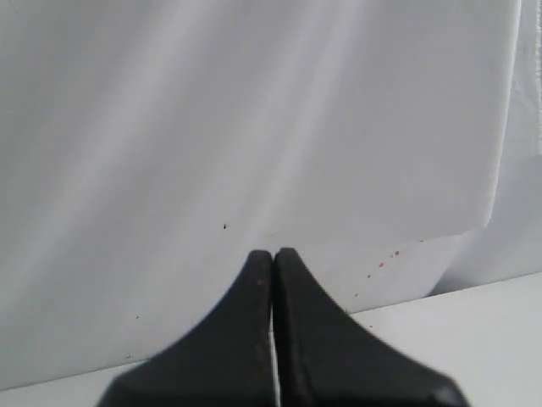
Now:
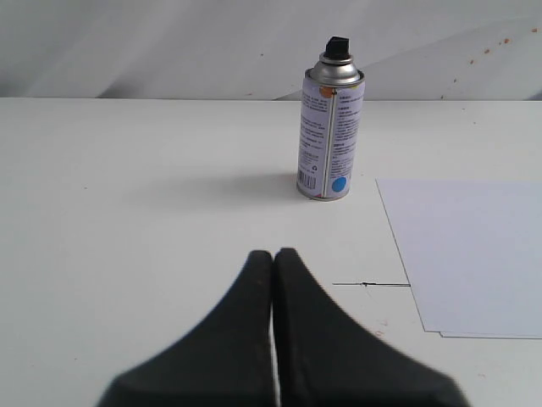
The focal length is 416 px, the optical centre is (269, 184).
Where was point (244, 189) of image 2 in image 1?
out of view
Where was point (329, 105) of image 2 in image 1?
out of view
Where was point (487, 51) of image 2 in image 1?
[381, 264]
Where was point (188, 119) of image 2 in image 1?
out of view
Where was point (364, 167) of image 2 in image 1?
out of view
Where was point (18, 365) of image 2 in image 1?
out of view
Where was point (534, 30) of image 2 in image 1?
[421, 240]
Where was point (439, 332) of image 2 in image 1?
out of view
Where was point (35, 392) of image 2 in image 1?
out of view
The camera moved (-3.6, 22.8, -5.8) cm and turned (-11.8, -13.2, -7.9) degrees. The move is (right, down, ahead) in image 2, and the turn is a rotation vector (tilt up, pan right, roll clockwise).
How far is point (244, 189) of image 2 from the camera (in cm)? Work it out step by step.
Match in image 1: out of view, so can't triangulate
Estimated depth ≈ 47.0 cm
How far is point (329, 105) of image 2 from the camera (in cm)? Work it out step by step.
Match in image 1: out of view, so can't triangulate
Estimated depth ≈ 39.4 cm
